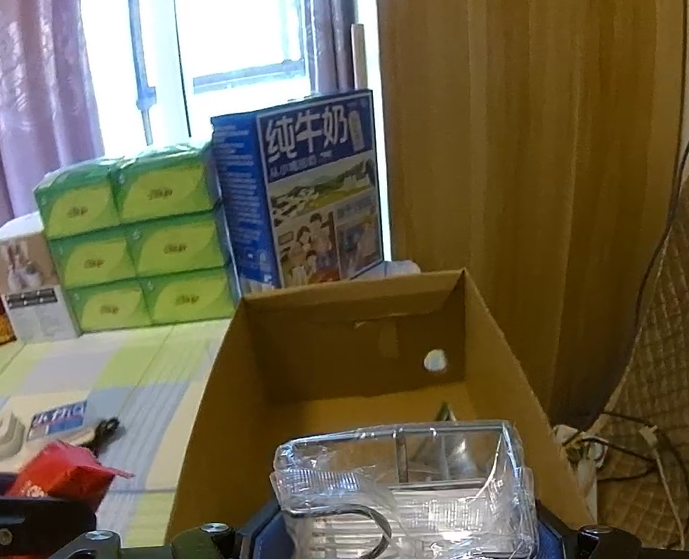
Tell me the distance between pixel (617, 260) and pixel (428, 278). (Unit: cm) 54.5 cm
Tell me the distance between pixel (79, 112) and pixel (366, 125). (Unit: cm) 119.4 cm
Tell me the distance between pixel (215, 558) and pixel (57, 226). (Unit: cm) 71.3 cm
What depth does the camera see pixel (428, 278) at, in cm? 47.6 cm
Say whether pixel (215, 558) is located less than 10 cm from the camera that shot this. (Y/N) Y
